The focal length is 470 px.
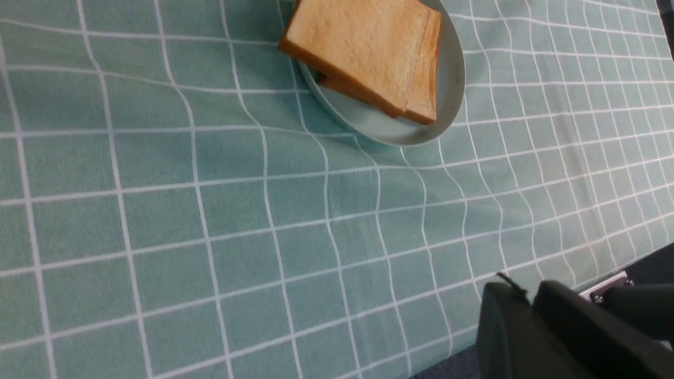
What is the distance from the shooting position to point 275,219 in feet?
1.152

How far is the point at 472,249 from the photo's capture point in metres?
0.458

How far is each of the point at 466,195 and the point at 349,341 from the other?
0.618 ft

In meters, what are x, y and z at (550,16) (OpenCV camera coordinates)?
(0.270, -0.231, 0.615)

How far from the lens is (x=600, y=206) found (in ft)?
1.908

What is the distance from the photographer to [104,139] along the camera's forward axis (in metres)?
0.289

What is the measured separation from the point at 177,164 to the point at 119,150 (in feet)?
0.115

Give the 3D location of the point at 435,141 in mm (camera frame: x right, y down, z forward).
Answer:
(93, -53, 464)

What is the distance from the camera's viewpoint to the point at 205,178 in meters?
0.324

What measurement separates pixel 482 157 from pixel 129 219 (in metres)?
0.349

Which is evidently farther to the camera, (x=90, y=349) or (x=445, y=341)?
(x=445, y=341)

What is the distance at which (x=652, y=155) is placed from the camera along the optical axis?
26.50 inches

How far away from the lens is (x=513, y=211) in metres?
0.495

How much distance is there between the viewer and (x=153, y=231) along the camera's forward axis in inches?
11.81

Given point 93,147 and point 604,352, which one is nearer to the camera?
point 604,352

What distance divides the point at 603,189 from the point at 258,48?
0.463 metres

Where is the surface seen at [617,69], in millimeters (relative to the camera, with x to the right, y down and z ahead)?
(390, -177, 671)

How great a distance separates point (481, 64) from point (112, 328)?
44.0 cm

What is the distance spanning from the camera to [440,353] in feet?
1.366

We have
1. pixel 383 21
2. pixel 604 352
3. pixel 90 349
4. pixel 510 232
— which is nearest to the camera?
pixel 604 352

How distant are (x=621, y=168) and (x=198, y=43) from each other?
21.70 inches

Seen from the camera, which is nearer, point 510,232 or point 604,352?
point 604,352

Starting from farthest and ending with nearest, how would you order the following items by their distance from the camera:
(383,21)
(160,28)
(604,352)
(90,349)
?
(383,21) > (160,28) > (90,349) > (604,352)
